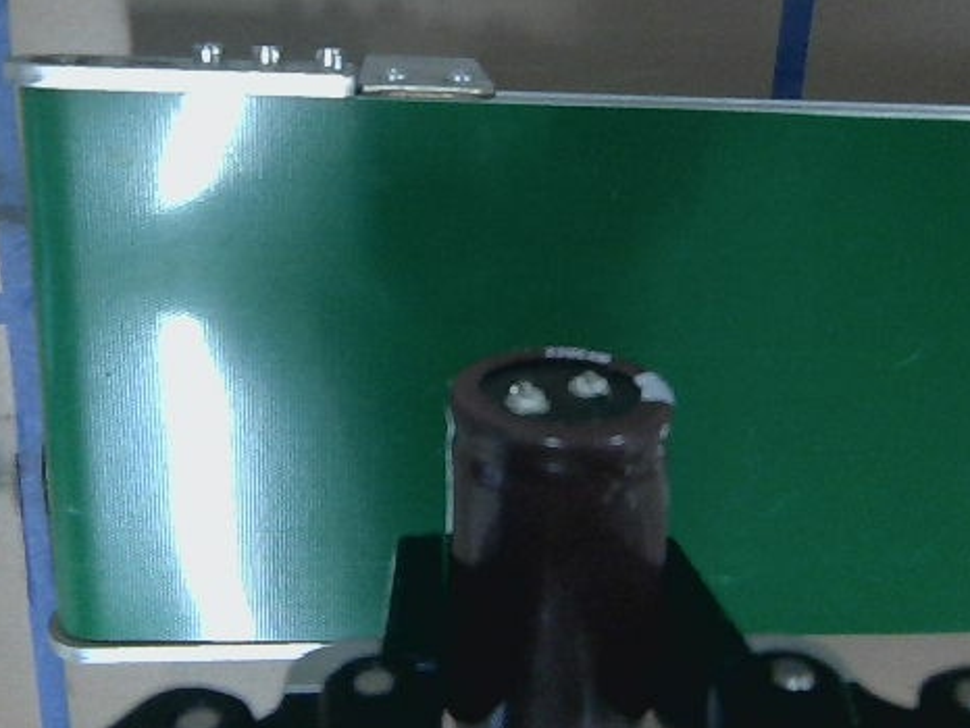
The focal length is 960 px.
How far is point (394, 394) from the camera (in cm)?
25.3
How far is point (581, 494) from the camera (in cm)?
12.7
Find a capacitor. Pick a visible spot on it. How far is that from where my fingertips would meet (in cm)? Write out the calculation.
Where the fingertips would meet: at (538, 594), depth ≈ 16.0 cm
Capacitor: at (556, 431), depth ≈ 12.9 cm
Ahead = object depth - fingertip depth = 12.9 - 16.0 = -3.1 cm
Right of the fingertips ≈ 0.0 cm
Down from the fingertips ≈ -3.3 cm
Total distance = sqrt(ahead^2 + right^2 + down^2) = sqrt((-3.1)^2 + 0.0^2 + (-3.3)^2) = 4.5 cm
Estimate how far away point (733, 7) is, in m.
0.30
